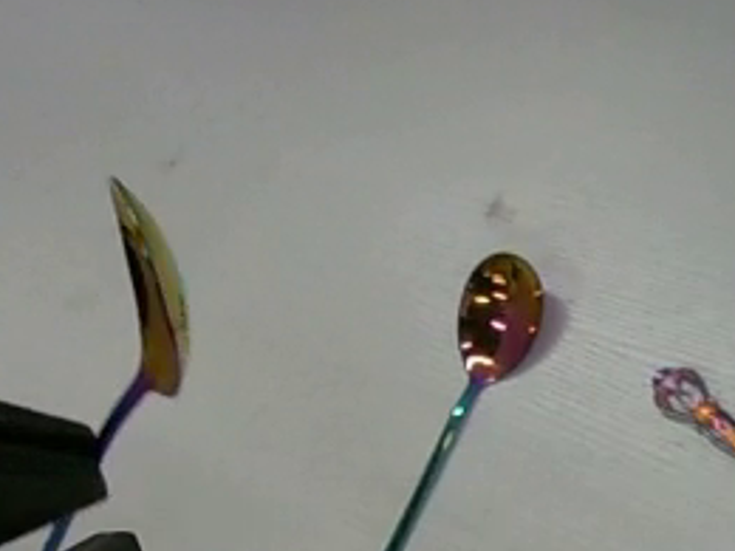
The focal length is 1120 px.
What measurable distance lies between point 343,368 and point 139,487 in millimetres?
118

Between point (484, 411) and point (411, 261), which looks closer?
point (484, 411)

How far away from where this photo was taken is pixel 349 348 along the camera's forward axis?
20.14 inches

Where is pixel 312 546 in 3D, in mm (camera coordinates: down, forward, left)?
(119, 482, 24)

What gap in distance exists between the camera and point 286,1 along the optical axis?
611 mm

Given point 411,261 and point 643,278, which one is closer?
point 643,278

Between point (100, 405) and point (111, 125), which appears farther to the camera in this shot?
point (111, 125)

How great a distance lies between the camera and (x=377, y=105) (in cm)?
55.7

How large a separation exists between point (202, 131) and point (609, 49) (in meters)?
0.219

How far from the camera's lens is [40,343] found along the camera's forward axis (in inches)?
23.64

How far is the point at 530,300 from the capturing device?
456 millimetres

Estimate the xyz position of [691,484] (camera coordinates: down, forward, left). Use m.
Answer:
(0.081, 0.417, -0.125)

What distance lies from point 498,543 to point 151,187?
0.278m

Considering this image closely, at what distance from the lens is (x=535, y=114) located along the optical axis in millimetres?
514

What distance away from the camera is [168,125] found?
616 millimetres

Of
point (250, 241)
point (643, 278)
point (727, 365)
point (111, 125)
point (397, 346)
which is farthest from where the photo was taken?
point (111, 125)

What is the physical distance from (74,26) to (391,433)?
341 mm

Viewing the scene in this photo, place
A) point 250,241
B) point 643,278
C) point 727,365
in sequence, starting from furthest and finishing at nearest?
point 250,241, point 643,278, point 727,365

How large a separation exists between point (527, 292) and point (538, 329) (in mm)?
22

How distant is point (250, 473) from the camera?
0.511m

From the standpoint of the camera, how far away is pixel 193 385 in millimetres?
544

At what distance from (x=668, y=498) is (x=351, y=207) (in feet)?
0.686

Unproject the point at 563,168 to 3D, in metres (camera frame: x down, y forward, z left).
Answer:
(-0.047, 0.496, -0.087)
